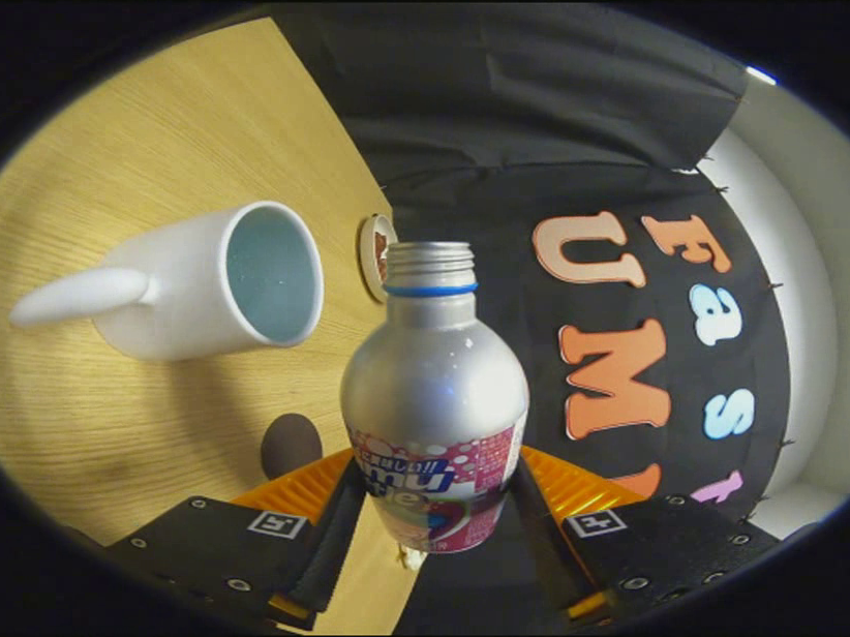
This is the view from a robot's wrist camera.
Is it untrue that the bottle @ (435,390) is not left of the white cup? No
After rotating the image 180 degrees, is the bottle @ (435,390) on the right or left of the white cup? Left
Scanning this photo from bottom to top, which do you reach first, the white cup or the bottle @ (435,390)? The bottle
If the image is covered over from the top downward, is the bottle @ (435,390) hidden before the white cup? No
